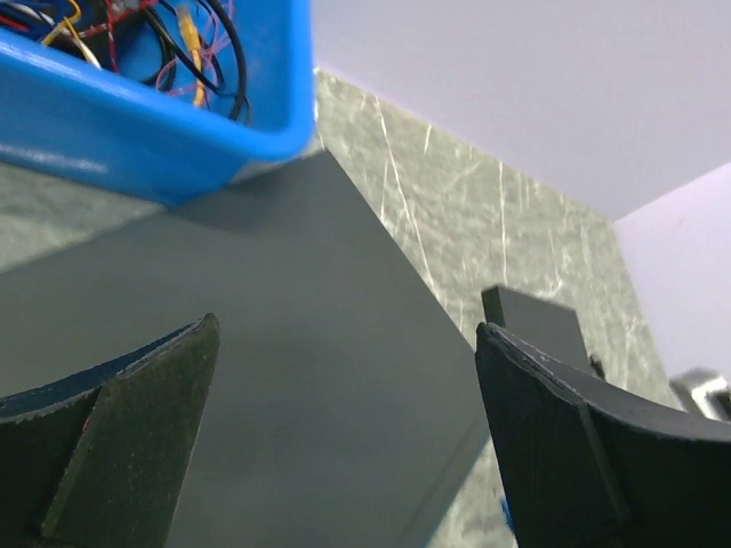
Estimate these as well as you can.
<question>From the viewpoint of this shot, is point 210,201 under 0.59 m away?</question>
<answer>yes</answer>
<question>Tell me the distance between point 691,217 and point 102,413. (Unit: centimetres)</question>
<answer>roughly 95 cm</answer>
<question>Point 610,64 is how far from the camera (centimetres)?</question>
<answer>Its depth is about 56 cm.</answer>
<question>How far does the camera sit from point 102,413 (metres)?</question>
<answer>The camera is 0.08 m from point 102,413.</answer>
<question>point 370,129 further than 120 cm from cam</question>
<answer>no</answer>
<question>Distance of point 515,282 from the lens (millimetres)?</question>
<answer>Estimated at 581 mm.</answer>
